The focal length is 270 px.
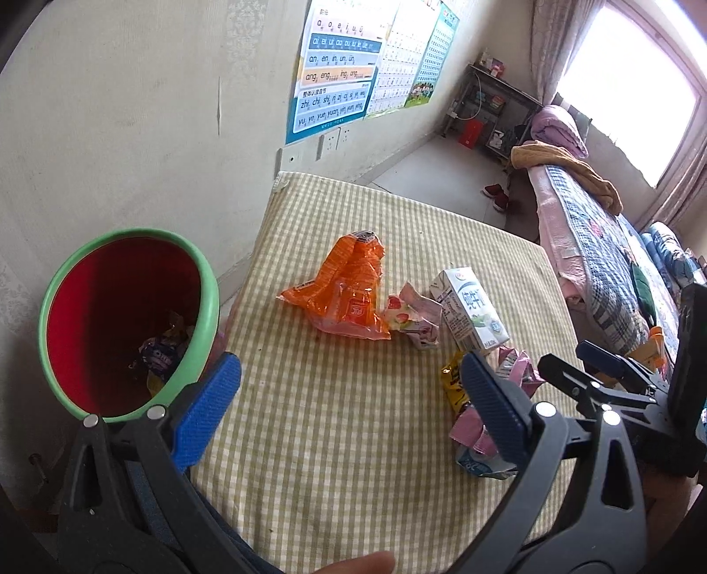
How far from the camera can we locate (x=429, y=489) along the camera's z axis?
7.58 inches

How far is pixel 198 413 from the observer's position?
0.224 ft

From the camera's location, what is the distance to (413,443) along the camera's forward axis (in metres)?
0.222

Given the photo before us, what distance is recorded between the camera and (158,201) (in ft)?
1.220

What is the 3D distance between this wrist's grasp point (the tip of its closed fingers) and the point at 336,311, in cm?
13.6

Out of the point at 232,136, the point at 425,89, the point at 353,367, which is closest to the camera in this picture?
the point at 353,367

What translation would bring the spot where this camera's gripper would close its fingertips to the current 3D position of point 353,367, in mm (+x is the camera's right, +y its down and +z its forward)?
(2, 55, 129)

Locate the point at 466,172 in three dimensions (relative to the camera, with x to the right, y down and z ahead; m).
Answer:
(0.802, -0.731, 1.692)

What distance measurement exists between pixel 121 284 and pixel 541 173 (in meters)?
1.548

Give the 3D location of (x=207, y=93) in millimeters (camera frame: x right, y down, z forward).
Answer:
(-237, -299, 323)

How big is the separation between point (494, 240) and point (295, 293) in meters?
0.377

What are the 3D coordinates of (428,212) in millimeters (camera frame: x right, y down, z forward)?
(133, -112, 450)

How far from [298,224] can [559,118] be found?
219.9 centimetres

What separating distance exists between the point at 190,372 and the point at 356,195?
1.150 ft

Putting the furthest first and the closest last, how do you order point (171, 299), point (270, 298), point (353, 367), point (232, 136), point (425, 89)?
point (425, 89) > point (232, 136) > point (171, 299) > point (270, 298) > point (353, 367)

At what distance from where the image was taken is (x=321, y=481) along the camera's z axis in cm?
18.5

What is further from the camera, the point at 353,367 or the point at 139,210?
the point at 139,210

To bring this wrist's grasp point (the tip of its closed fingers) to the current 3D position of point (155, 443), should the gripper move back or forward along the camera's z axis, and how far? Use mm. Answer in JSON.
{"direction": "back", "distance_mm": 83}

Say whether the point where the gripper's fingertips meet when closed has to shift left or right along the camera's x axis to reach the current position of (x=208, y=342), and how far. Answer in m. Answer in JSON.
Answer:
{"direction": "left", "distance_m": 0.125}

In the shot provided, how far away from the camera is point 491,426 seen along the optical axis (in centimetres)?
7.4

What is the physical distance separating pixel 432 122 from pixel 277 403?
2.012 metres

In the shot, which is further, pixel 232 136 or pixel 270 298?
pixel 232 136

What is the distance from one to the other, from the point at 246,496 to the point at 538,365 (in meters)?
0.249

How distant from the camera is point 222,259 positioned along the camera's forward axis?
64.4 centimetres

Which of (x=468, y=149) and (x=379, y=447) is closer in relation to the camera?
(x=379, y=447)

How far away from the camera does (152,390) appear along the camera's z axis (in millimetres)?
314

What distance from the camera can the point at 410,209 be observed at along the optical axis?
0.440 metres
